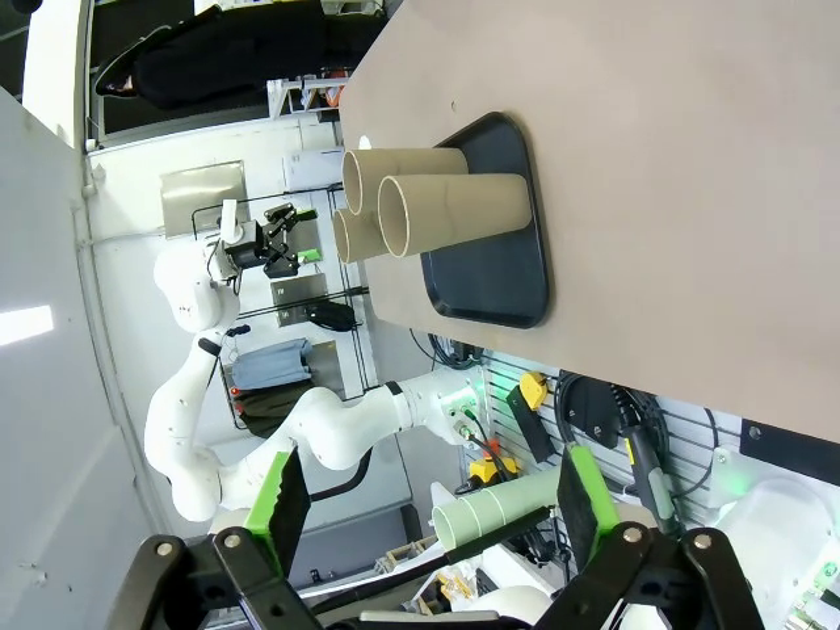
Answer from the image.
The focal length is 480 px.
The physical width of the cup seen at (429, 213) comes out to 0.070m.
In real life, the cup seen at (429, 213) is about 0.169m long.
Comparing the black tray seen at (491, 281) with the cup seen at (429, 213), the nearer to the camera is the cup.
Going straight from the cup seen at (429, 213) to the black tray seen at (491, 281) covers 0.213m.
